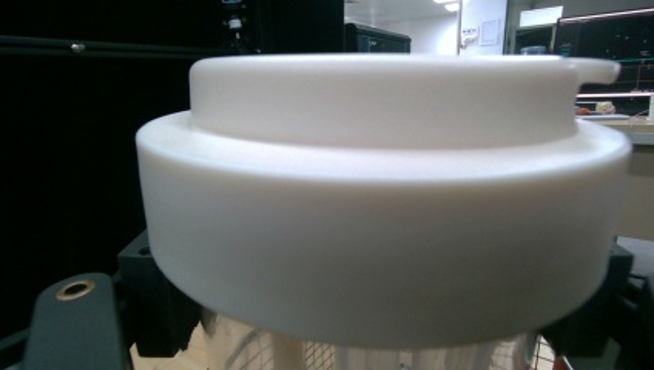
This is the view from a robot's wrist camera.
**Question:** distance the spot at pixel column 617, row 43 and the spot at pixel column 640, row 173
(Unit: centimetres) Roughly is fine. Tell me briefly.
**Answer:** My estimate is 64 centimetres.

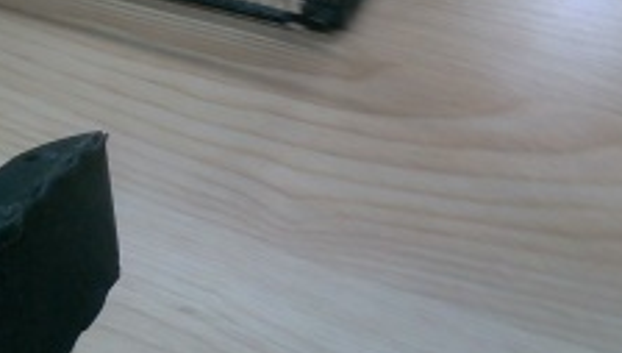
**Question:** distance the spot at pixel column 267, row 176 and the spot at pixel column 20, row 104
(Unit: centimetres) Roughly is fine. Tell me briefly.
**Answer:** My estimate is 10 centimetres.

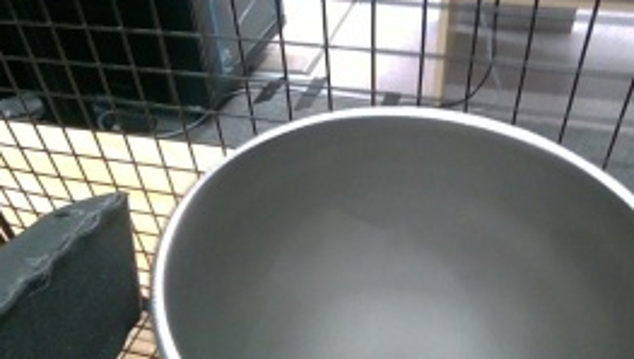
**Question:** distance the spot at pixel column 235, row 309 and the spot at pixel column 312, row 350
(Unit: centimetres) Roughly is fine. Tell me briefly.
**Answer:** My estimate is 3 centimetres.

